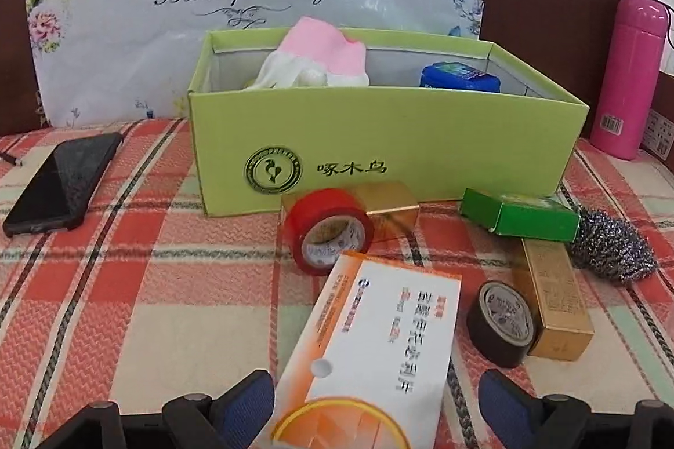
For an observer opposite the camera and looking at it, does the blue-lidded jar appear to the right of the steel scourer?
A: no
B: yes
B
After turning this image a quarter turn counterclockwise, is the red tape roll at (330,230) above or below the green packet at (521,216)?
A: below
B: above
A
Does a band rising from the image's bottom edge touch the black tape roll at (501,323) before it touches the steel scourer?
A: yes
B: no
A
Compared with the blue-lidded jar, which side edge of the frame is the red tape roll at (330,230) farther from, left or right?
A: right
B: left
A
